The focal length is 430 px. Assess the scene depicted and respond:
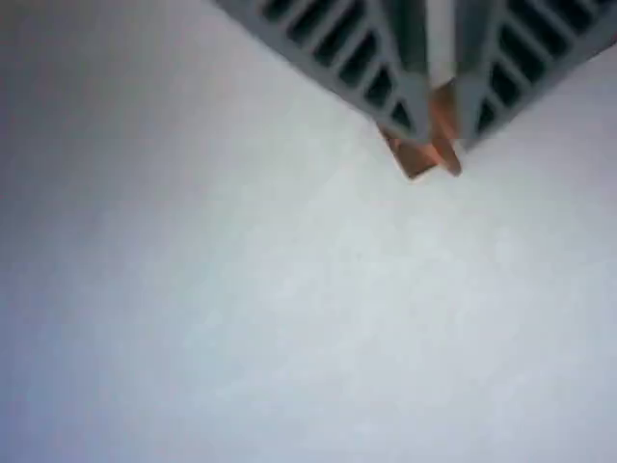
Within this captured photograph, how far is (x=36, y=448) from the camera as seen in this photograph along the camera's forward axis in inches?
7.13

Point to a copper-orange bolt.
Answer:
(425, 154)

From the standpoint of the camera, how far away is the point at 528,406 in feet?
0.488
